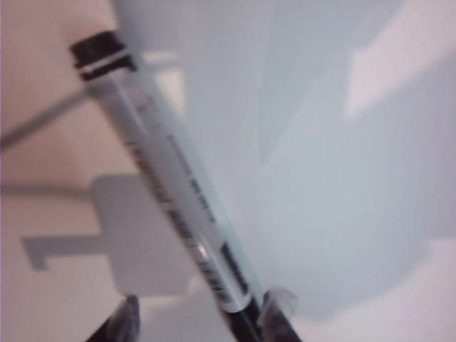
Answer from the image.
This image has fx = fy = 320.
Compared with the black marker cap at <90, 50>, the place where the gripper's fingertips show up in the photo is lower.
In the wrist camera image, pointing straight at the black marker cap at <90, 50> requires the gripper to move up.
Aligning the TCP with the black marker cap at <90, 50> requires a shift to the left.
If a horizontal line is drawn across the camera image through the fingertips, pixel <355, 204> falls above it.
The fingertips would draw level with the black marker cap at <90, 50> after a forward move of 1.5in.
